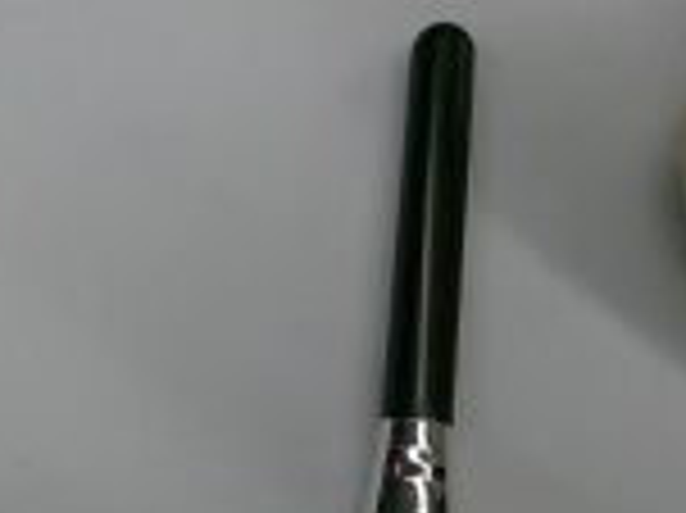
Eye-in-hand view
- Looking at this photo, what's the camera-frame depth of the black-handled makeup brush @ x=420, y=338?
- 163 millimeters
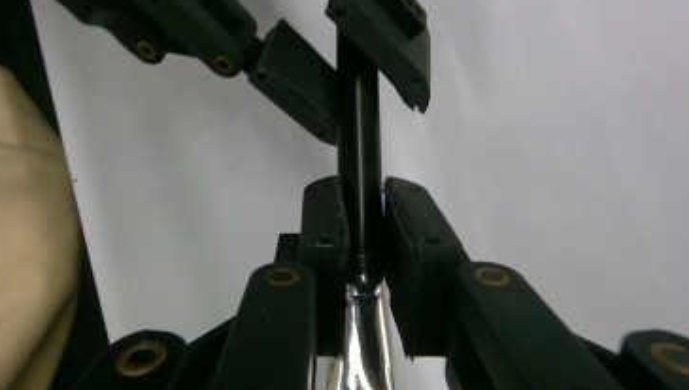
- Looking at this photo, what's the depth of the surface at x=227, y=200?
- 174 millimeters
